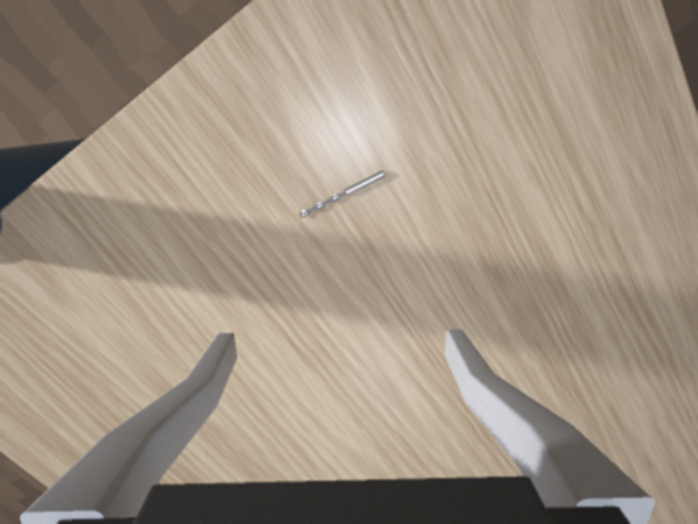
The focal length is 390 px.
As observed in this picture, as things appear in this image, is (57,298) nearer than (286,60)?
No

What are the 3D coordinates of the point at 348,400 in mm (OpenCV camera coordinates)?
(-1, 149, 422)

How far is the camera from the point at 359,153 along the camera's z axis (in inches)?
12.87

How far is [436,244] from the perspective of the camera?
35.6 centimetres

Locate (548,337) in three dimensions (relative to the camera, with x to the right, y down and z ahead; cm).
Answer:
(20.0, 7.6, 39.1)

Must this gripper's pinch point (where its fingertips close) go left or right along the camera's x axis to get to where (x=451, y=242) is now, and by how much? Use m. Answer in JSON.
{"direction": "right", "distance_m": 0.096}

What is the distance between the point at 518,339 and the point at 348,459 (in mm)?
236

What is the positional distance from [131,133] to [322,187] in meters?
0.16

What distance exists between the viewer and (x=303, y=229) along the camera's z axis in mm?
352

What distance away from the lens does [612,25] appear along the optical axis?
0.29m

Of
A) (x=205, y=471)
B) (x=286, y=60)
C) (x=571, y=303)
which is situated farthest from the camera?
(x=205, y=471)

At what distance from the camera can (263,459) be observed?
1.489ft

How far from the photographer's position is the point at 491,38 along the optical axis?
29.6cm

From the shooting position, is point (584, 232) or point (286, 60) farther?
point (584, 232)

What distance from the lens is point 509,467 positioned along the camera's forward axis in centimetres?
45.6

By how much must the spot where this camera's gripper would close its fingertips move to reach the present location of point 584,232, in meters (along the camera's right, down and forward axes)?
(0.213, -0.051, 0.232)

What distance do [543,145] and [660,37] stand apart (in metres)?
0.11

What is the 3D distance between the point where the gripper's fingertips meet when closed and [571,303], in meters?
0.34

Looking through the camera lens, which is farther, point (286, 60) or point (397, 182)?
point (397, 182)

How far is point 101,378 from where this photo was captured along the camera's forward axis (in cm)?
41.3

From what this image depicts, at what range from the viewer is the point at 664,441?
440 millimetres

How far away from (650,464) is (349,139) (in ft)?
1.64

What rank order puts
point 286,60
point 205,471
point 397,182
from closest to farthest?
point 286,60 < point 397,182 < point 205,471

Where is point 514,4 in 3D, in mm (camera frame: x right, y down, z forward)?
(122, -189, 287)

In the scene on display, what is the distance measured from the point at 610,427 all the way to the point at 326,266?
365 mm

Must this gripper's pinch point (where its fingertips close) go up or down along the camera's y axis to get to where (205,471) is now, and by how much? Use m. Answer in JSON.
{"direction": "down", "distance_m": 0.222}

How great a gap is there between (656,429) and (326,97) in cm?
49.3
